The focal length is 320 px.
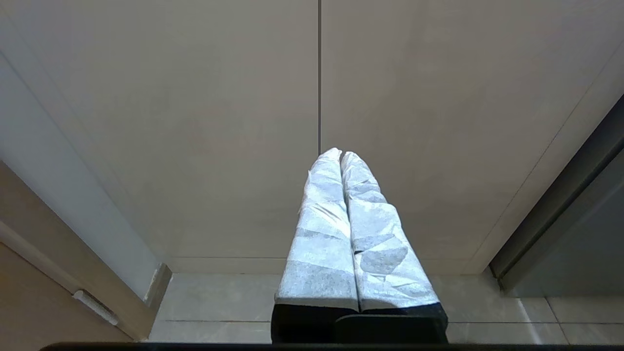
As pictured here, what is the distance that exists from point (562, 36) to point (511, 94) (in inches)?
3.92

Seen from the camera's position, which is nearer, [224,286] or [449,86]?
[449,86]

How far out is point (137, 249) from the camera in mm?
837

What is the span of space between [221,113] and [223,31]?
14.6 cm

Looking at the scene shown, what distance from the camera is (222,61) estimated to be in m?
0.480

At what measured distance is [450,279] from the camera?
101.9 centimetres

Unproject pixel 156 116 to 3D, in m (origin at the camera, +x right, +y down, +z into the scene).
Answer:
(-0.275, -0.111, 0.557)

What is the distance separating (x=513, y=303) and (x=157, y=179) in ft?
3.456

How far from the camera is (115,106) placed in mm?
541

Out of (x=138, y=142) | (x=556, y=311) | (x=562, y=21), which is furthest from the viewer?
(x=556, y=311)

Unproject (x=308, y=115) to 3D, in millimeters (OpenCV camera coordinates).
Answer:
(-8, -112, 557)

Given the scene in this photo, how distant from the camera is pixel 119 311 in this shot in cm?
75.7

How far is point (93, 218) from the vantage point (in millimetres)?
670

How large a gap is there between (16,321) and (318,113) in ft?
1.976

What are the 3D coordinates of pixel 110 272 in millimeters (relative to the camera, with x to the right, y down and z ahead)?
(-462, 212, 721)

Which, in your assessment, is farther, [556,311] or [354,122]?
[556,311]

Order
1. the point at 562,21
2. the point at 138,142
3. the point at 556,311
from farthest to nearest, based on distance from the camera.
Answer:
1. the point at 556,311
2. the point at 138,142
3. the point at 562,21

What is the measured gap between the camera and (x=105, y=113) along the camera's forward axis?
55.2 cm

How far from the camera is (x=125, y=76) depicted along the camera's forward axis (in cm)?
49.9

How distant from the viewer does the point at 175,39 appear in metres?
0.455

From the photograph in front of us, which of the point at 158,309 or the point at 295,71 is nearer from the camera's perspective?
the point at 295,71

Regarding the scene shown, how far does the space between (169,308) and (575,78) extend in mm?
1126

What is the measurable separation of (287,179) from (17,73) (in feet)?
1.569
